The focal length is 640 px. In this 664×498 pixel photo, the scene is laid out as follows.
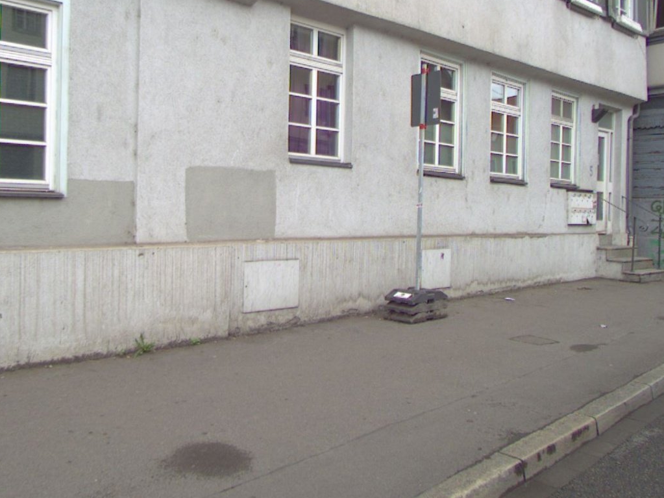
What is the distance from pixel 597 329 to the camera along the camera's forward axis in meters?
7.90

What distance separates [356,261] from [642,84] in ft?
30.3

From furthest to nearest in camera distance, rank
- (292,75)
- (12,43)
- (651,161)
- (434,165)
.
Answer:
(651,161) → (434,165) → (292,75) → (12,43)

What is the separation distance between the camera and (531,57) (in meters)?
10.7

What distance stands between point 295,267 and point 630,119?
33.6 feet

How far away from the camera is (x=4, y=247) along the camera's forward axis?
4881 mm

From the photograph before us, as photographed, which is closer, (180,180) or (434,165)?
(180,180)

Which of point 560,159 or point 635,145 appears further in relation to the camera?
point 635,145

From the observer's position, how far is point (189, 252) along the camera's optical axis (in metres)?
6.11

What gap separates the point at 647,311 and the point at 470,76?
13.0 ft

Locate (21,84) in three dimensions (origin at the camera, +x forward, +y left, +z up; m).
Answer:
(5.03, 2.59, 1.32)

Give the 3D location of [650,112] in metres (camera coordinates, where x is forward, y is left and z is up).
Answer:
(15.19, -6.89, 2.91)

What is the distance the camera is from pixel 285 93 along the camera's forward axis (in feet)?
23.5

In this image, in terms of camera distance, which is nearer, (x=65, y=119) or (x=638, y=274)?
(x=65, y=119)

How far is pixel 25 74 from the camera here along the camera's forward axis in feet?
16.5

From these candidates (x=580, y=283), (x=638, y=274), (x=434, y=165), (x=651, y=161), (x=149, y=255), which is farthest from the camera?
(x=651, y=161)

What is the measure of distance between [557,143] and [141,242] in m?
9.06

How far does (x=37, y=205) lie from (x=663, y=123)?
14.0 metres

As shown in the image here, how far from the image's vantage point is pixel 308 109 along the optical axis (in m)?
7.90

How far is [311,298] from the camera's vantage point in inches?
294

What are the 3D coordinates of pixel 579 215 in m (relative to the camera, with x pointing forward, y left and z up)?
(12.76, -4.52, 0.62)

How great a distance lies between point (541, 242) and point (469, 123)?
2.74 m

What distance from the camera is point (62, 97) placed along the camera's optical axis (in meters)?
5.26
